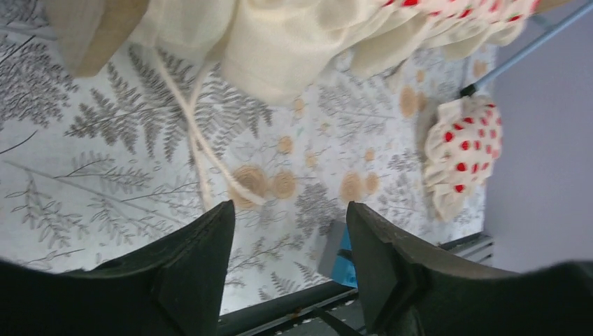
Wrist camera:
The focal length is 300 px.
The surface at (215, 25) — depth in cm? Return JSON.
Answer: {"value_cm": 12.0}
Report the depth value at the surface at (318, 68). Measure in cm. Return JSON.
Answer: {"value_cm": 15.4}
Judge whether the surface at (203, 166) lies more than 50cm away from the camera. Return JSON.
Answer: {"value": false}
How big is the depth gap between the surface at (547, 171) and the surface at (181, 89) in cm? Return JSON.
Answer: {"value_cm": 42.9}
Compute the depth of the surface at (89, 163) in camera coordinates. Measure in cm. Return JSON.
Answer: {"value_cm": 19.3}
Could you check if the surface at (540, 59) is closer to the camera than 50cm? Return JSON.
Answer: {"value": false}
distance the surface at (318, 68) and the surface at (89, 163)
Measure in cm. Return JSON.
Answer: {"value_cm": 15.8}
